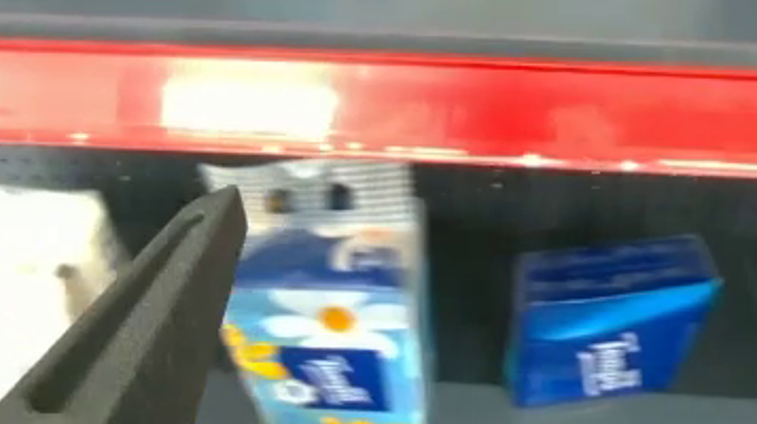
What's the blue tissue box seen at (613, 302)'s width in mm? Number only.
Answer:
141
